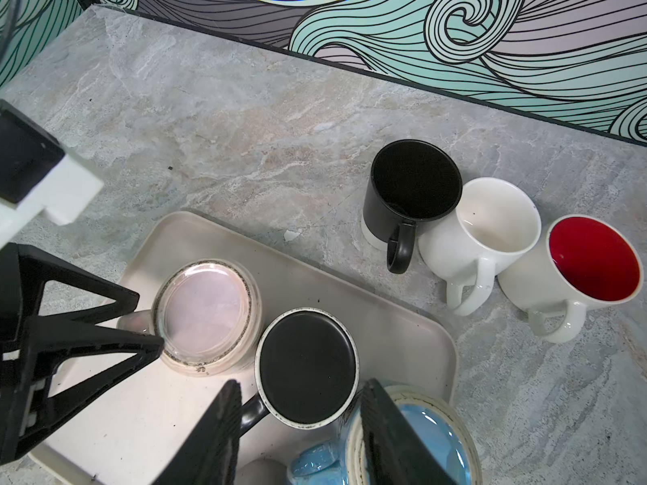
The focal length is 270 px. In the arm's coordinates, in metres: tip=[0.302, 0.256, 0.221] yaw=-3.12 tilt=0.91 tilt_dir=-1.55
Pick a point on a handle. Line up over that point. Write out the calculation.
Handle: pixel (403, 236)
Where the gripper would land: (298, 387)
Error right in the image ~ 0.103 m
Error up in the image ~ 0.124 m
Image right, in the arm's axes = (cos(yaw), sin(yaw)) = (cos(-3.12), sin(-3.12)) = (-1.000, -0.022)
Image up, in the arm's axes = (-sin(yaw), cos(yaw)) = (0.022, -1.000)
Move = error right * image right + error up * image up = 0.103 * (-1.000, -0.022) + 0.124 * (0.022, -1.000) = (-0.100, -0.126) m
Goal = tip + move = (0.302, 0.256) + (-0.100, -0.126) = (0.202, 0.130) m
Distance to move = sqrt((-0.100)**2 + (-0.126)**2) = 0.161 m
Lined up already (within 0.02 m)? 0.161 >= 0.02, so no
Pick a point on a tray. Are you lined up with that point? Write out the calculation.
Tray: pixel (117, 443)
Where the gripper would land: (298, 387)
Error right in the image ~ -0.177 m
Error up in the image ~ -0.049 m
Image right, in the arm's axes = (cos(yaw), sin(yaw)) = (cos(-3.12), sin(-3.12)) = (-1.000, -0.022)
Image up, in the arm's axes = (-sin(yaw), cos(yaw)) = (0.022, -1.000)
Move = error right * image right + error up * image up = -0.177 * (-1.000, -0.022) + (-0.049) * (0.022, -1.000) = (0.176, 0.053) m
Goal = tip + move = (0.302, 0.256) + (0.176, 0.053) = (0.478, 0.309) m
Distance to move = sqrt(0.176**2 + 0.053**2) = 0.184 m
Lined up (within 0.02 m)? 0.184 >= 0.02, so no
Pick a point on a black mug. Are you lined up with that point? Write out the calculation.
Black mug: pixel (414, 186)
Where the gripper would land: (298, 387)
Error right in the image ~ 0.138 m
Error up in the image ~ 0.200 m
Image right, in the arm's axes = (cos(yaw), sin(yaw)) = (cos(-3.12), sin(-3.12)) = (-1.000, -0.022)
Image up, in the arm's axes = (-sin(yaw), cos(yaw)) = (0.022, -1.000)
Move = error right * image right + error up * image up = 0.138 * (-1.000, -0.022) + 0.200 * (0.022, -1.000) = (-0.134, -0.203) m
Goal = tip + move = (0.302, 0.256) + (-0.134, -0.203) = (0.168, 0.053) m
Distance to move = sqrt((-0.134)**2 + (-0.203)**2) = 0.243 m
Lined up (within 0.02 m)? 0.243 >= 0.02, so no
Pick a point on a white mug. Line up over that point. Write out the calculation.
White mug: pixel (476, 241)
Where the gripper would land: (298, 387)
Error right in the image ~ 0.172 m
Error up in the image ~ 0.118 m
Image right, in the arm's axes = (cos(yaw), sin(yaw)) = (cos(-3.12), sin(-3.12)) = (-1.000, -0.022)
Image up, in the arm's axes = (-sin(yaw), cos(yaw)) = (0.022, -1.000)
Move = error right * image right + error up * image up = 0.172 * (-1.000, -0.022) + 0.118 * (0.022, -1.000) = (-0.169, -0.122) m
Goal = tip + move = (0.302, 0.256) + (-0.169, -0.122) = (0.133, 0.134) m
Distance to move = sqrt((-0.169)**2 + (-0.122)**2) = 0.208 m
Lined up already (within 0.02 m)? 0.208 >= 0.02, so no
